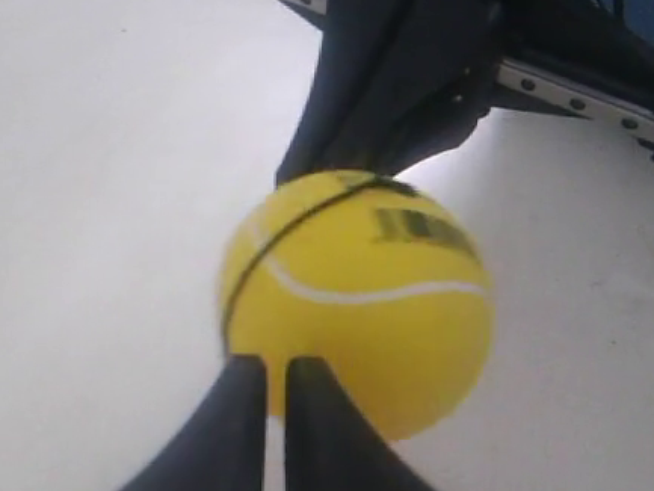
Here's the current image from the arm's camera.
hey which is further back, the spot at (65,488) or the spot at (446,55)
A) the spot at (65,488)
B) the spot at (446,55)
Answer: A) the spot at (65,488)
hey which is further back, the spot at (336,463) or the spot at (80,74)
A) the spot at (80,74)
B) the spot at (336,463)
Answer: A) the spot at (80,74)
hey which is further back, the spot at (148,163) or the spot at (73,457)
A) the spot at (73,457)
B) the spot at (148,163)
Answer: B) the spot at (148,163)
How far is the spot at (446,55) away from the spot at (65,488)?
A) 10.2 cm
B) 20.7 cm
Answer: B) 20.7 cm
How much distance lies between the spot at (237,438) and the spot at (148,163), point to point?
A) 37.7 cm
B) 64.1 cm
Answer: A) 37.7 cm
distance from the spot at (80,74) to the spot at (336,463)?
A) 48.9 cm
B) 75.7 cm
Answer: A) 48.9 cm
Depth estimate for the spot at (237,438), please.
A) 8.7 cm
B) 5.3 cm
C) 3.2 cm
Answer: A) 8.7 cm
